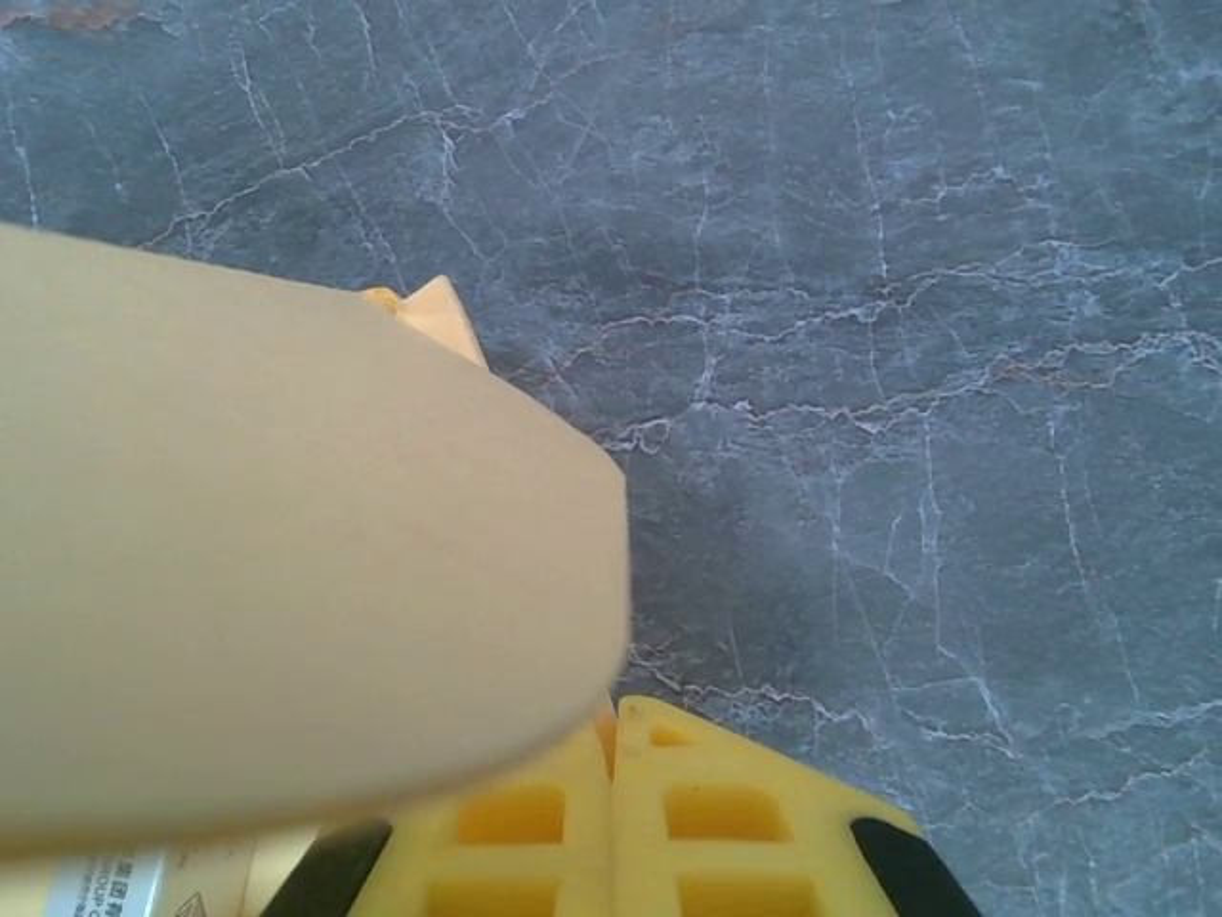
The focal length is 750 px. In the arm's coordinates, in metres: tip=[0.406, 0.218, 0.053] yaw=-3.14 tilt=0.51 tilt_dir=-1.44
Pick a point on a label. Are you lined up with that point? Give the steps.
Label: at (117, 883)
Where the gripper would land: (636, 665)
Error right in the picture ≈ -0.069 m
Error up in the picture ≈ -0.023 m
Picture right, in the arm's axes = (cos(yaw), sin(yaw)) = (cos(-3.14), sin(-3.14)) = (-1.000, -0.002)
Picture up, in the arm's axes = (-sin(yaw), cos(yaw)) = (0.002, -1.000)
Move = error right × picture right + error up × picture up = -0.069 × (-1.000, -0.002) + (-0.023) × (0.002, -1.000) = (0.069, 0.023) m
Target = tip + move = (0.406, 0.218) + (0.069, 0.023) = (0.475, 0.241) m
Length of the move = √(0.069² + 0.023²) = 0.073 m
Lined up (within 0.02 m)? 0.073 ≥ 0.02, so no
